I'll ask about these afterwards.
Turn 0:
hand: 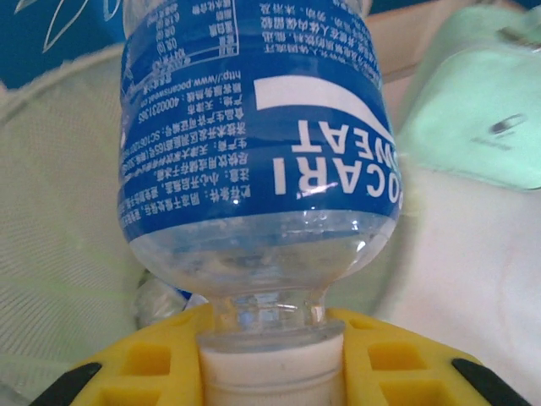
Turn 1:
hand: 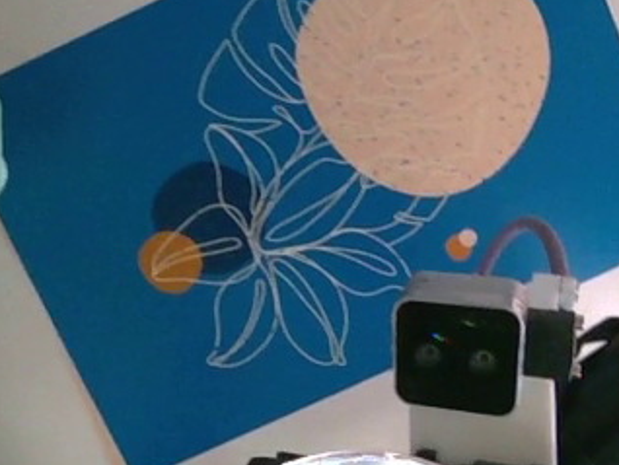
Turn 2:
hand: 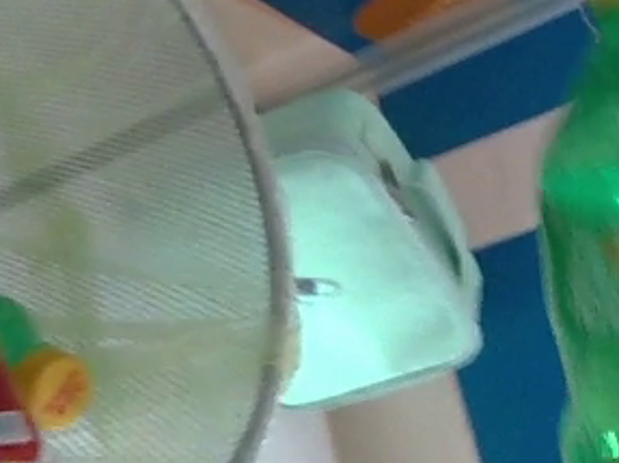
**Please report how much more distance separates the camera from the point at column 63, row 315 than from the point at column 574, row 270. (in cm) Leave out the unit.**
20.9

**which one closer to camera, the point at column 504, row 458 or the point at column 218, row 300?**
point at column 218, row 300

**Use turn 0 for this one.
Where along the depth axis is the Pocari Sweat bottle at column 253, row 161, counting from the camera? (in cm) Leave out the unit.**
6.0

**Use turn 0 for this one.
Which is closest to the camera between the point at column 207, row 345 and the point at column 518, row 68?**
point at column 207, row 345

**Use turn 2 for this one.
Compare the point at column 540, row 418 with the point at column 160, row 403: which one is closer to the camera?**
point at column 160, row 403

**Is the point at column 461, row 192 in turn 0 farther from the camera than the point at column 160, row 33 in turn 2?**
Yes

